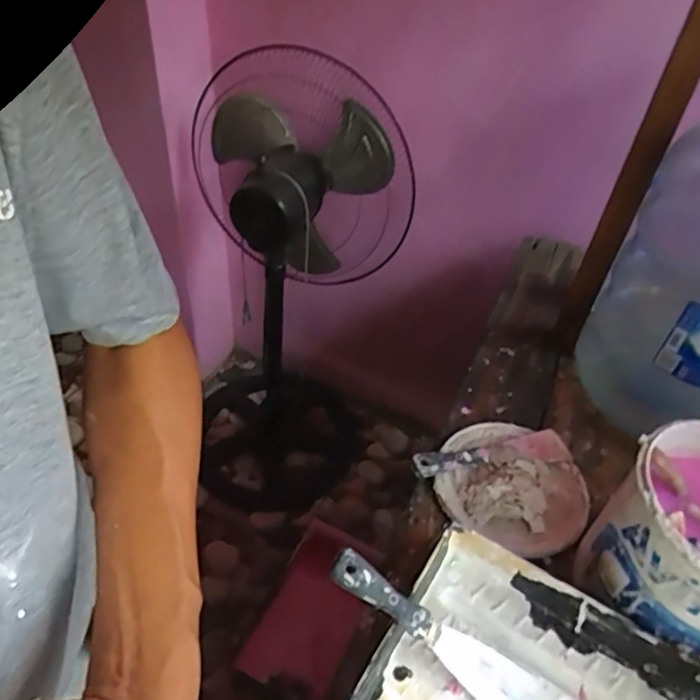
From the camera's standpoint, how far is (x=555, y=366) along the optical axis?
90.0cm

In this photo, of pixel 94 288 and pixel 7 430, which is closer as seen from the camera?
pixel 7 430

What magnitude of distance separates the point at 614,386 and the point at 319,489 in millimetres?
950

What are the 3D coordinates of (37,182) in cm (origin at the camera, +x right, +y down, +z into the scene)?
(-13.6, -7.3, 25.0)

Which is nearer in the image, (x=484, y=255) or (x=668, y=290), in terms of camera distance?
(x=668, y=290)

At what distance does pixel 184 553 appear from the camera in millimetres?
307

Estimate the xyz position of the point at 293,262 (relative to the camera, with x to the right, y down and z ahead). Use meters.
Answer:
(-0.123, -0.189, 1.250)

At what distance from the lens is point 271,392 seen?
1763mm

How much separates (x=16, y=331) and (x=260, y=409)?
4.910ft

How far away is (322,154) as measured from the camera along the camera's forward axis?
3.653ft

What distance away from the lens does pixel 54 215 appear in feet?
0.88

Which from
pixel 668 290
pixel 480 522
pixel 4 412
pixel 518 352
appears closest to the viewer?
pixel 4 412

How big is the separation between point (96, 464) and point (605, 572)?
1.549 feet

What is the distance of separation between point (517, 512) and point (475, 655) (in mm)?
195

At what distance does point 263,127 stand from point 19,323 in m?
1.03

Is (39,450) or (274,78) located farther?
(274,78)

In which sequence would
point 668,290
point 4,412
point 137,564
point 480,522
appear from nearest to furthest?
point 4,412
point 137,564
point 480,522
point 668,290

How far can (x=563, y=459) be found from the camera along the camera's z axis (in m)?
0.74

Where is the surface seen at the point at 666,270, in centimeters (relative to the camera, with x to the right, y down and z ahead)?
(44.8, -11.2, 81.4)

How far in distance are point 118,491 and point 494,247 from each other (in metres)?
0.89

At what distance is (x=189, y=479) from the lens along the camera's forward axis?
0.34m

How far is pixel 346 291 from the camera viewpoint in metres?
1.52

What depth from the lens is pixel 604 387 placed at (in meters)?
0.87
